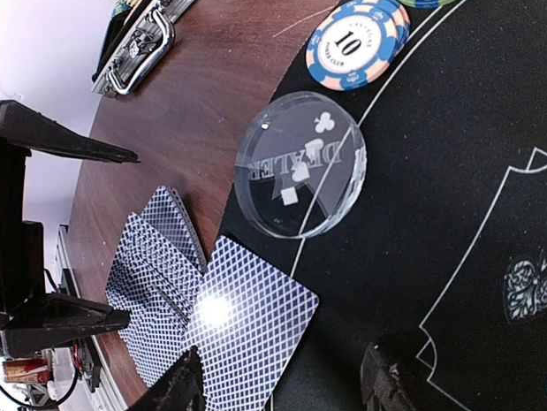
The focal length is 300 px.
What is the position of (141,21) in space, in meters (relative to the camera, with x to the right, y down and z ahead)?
(-0.125, -0.173, 0.228)

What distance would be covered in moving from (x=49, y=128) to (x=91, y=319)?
0.344ft

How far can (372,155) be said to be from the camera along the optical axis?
103 millimetres

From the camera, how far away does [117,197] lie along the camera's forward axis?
26.4 centimetres

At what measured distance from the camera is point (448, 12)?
8.5 cm

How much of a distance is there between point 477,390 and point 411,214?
0.064 metres

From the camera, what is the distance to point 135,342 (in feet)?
0.612

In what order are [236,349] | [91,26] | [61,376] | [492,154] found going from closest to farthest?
1. [492,154]
2. [236,349]
3. [91,26]
4. [61,376]

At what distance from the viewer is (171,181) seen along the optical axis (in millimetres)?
195

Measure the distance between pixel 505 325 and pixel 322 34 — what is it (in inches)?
5.00

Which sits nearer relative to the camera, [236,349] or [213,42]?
[236,349]

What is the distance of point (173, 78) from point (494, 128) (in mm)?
225

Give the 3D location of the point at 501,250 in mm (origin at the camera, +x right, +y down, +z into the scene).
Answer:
(68, 14, 71)

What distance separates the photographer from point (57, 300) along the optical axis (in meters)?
0.156

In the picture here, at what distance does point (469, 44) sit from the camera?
8.0 cm

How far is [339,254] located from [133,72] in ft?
0.926

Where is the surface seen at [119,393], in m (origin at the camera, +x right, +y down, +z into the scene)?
(-0.159, 0.193, 0.239)

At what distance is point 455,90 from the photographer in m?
0.084

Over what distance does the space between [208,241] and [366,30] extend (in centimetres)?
12.9

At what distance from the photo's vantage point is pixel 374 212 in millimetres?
101

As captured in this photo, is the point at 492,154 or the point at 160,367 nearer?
the point at 492,154

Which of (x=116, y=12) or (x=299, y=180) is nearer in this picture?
(x=299, y=180)

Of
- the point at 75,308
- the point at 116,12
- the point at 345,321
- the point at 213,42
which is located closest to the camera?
the point at 345,321
